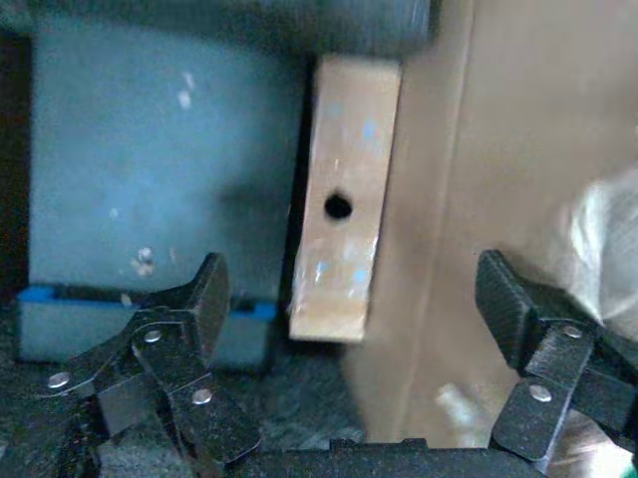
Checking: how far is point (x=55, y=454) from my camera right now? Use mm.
Around 75 mm

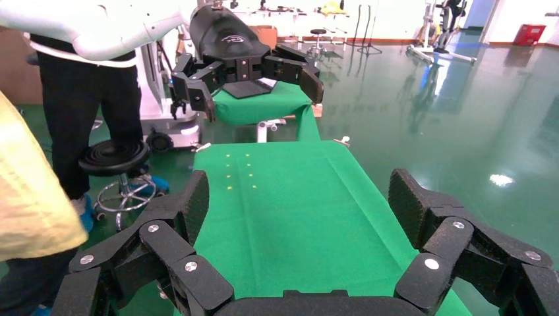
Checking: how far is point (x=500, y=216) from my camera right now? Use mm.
Around 1639 mm

